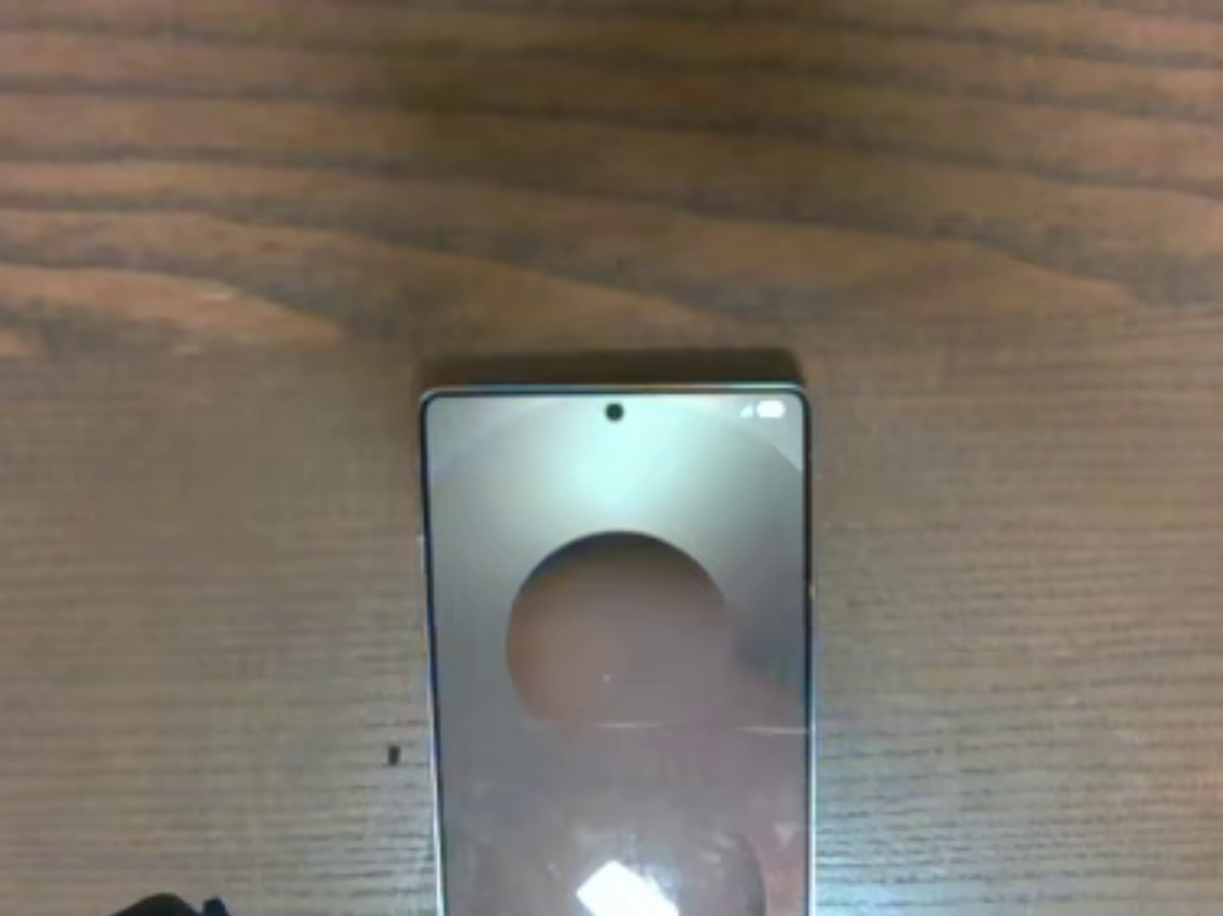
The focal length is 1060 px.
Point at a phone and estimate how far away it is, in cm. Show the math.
Pixel: (614, 493)
Endpoints: (434, 773), (809, 766)
Span in pixels = √((809 - 434)² + (773 - 766)²) = 375 px
Real span ≈ 7.6 cm
Distance from the camera = focal length · real span / span in pixels = 1060 · 7.6 / 375 = 21.5 cm
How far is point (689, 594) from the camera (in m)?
0.211
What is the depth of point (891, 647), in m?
0.224
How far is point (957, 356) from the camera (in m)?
0.218
